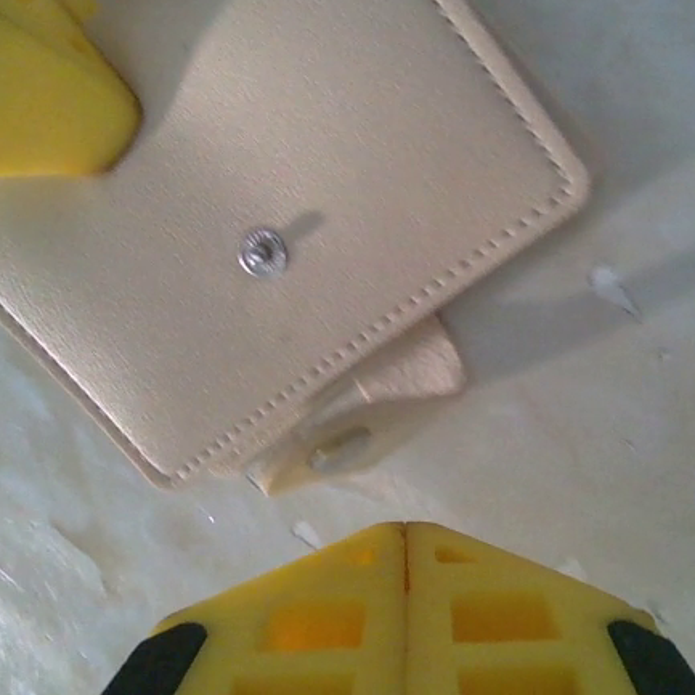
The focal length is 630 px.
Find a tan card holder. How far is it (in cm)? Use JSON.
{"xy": [336, 109], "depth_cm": 10.4}
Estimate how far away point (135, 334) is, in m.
0.123
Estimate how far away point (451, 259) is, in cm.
10.6
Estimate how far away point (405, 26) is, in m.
0.097
